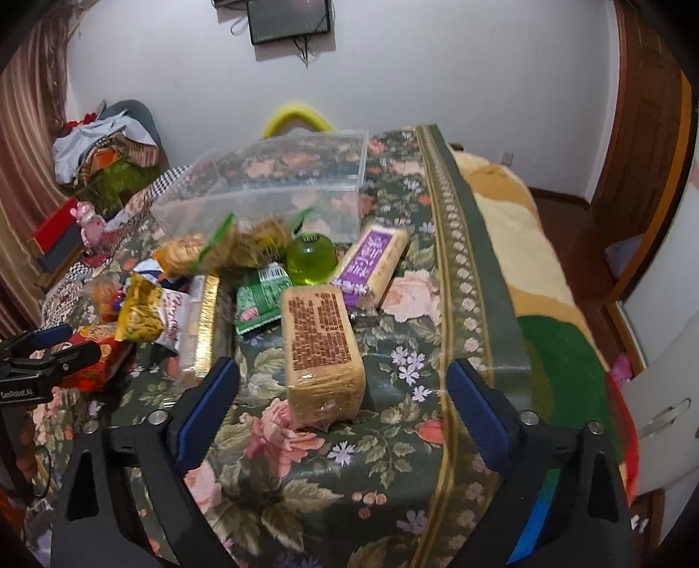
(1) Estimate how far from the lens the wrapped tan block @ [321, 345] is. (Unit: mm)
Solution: Roughly 159 mm.
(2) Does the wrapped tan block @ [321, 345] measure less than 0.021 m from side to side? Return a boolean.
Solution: False
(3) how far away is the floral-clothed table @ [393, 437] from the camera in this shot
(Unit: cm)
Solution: That's 16.3 cm.
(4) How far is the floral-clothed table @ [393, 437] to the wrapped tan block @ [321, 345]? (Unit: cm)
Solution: My estimate is 8.3 cm.
